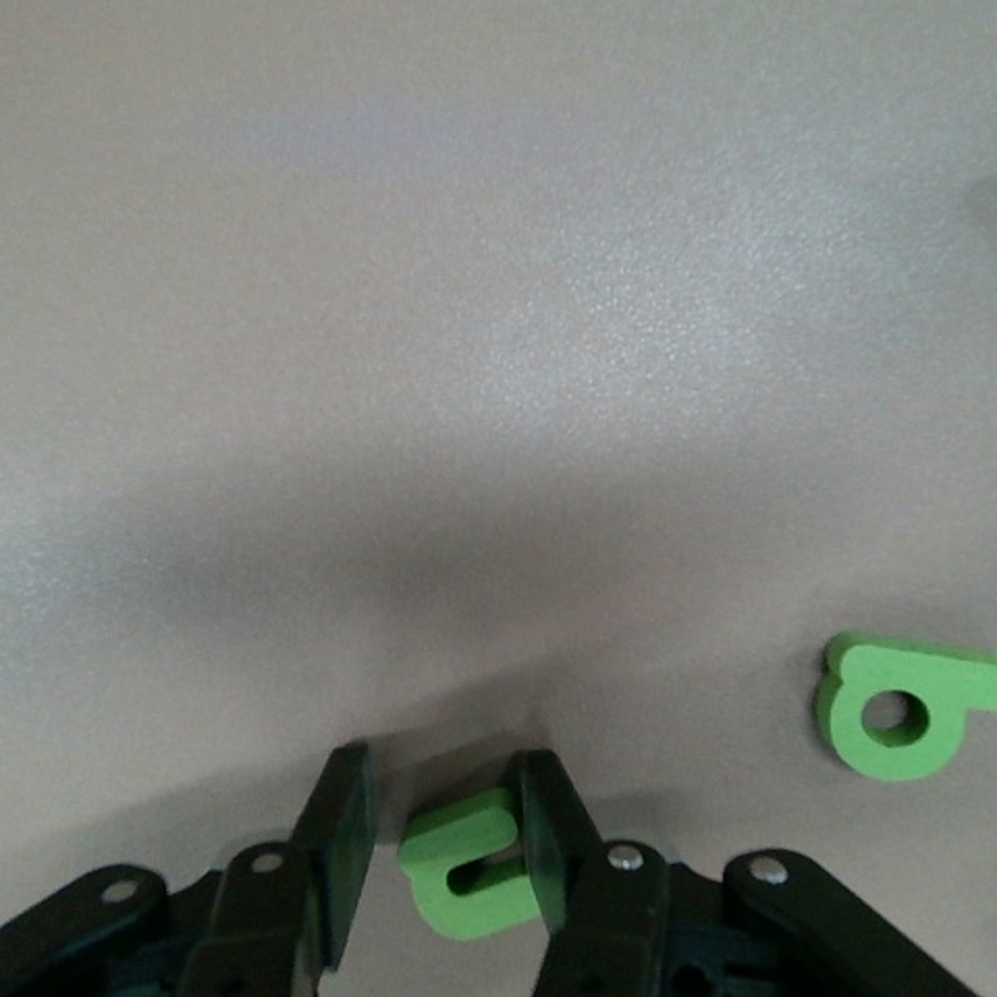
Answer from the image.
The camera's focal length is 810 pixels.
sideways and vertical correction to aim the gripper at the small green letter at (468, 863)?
right 4 millimeters, down 7 millimeters
